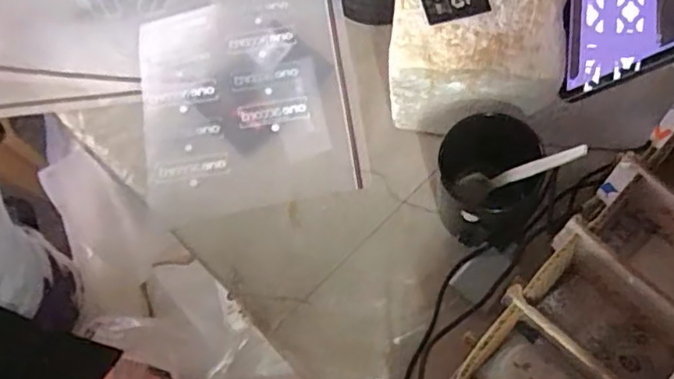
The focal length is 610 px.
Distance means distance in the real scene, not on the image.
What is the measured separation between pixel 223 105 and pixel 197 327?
0.387 m

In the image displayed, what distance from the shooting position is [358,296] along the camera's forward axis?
0.519 m

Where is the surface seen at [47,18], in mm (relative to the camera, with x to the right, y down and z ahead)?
(-270, -161, 665)

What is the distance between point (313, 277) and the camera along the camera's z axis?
534 millimetres

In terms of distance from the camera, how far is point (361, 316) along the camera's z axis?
1.686ft

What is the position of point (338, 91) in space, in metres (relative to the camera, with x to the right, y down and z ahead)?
(0.005, -0.091, 0.598)

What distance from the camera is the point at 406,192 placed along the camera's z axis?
552 millimetres

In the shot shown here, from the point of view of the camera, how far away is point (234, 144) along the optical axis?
0.595 metres

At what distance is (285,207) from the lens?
1.851 ft

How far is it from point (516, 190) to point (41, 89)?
45.7cm

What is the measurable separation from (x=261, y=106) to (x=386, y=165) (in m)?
0.131

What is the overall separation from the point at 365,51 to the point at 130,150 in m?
0.235

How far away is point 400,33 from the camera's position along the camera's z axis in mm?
477

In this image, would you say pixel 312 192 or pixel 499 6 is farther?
pixel 312 192

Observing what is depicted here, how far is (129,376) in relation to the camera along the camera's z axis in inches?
51.57

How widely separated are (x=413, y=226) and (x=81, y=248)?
472 mm

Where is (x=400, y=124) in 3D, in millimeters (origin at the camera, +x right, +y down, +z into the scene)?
(60, -58, 562)

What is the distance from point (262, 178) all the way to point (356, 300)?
144mm

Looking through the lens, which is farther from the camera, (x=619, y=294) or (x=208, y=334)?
(x=208, y=334)

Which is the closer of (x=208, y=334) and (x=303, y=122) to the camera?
(x=303, y=122)

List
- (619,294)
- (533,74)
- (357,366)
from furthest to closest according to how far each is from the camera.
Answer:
(357,366) → (533,74) → (619,294)

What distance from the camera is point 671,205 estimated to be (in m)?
0.359

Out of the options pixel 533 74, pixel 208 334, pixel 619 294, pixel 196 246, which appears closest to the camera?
pixel 619 294
